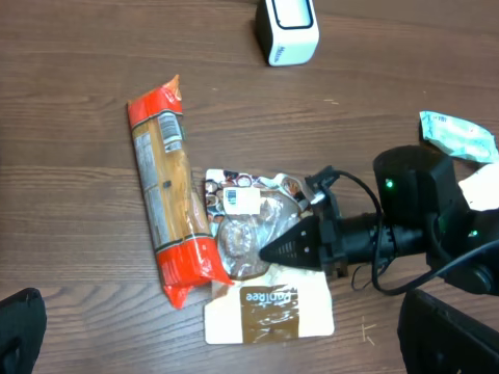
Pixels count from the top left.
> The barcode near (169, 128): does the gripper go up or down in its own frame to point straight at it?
Down.
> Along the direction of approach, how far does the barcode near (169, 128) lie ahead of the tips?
37.0 cm.
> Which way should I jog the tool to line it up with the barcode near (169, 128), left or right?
Left.
